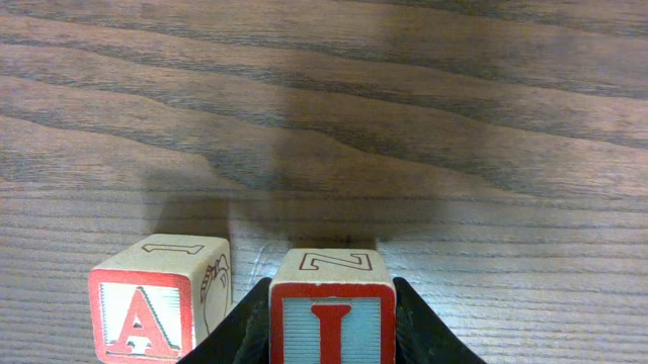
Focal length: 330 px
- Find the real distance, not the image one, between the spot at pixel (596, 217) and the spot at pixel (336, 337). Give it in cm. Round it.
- 10 centimetres
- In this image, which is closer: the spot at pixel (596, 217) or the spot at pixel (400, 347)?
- the spot at pixel (400, 347)
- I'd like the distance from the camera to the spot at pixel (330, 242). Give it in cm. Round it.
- 11 centimetres
